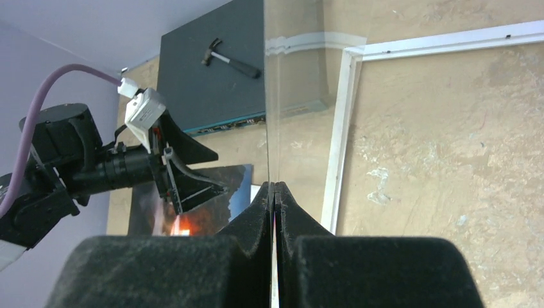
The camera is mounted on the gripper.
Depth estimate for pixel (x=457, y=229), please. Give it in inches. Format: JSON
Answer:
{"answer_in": 14.7}
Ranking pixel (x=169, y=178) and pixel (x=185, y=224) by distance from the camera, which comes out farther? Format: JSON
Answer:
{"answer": "pixel (x=185, y=224)"}
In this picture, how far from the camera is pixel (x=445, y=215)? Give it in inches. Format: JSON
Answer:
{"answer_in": 15.1}
